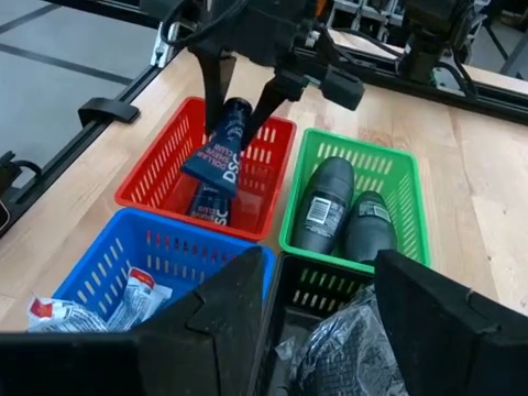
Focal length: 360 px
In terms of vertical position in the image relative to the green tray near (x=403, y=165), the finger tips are further down.
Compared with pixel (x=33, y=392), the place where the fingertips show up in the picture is higher.
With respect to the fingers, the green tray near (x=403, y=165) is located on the right.
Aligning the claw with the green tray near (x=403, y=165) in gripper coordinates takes 10.7 cm right and 3.7 cm down.
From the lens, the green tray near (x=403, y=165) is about 35.1 cm away.
